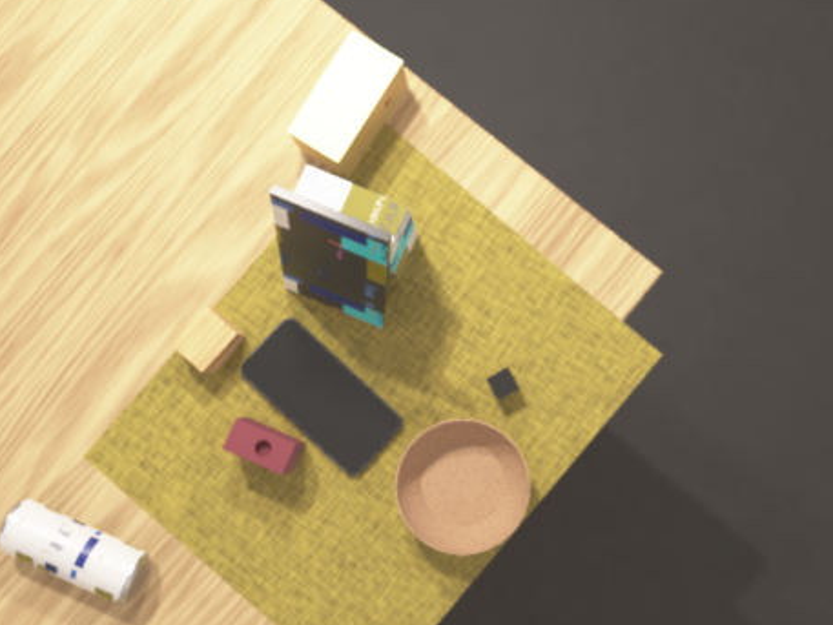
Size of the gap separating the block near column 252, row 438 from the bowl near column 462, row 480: 9.6 centimeters
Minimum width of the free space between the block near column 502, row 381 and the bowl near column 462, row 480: 2.8 centimeters
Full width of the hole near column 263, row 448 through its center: 1.6 centimeters
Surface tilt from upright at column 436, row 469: 89 deg
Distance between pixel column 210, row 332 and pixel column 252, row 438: 11.1 centimeters
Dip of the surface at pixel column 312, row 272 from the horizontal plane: 74 deg
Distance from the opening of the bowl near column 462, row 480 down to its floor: 3.8 centimeters
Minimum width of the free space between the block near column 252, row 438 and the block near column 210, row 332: 5.7 centimeters
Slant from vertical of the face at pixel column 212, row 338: 90 deg
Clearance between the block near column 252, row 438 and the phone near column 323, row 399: 0.6 centimeters
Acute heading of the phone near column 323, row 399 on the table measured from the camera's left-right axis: 43 deg
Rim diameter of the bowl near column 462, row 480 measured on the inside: 12.4 centimeters
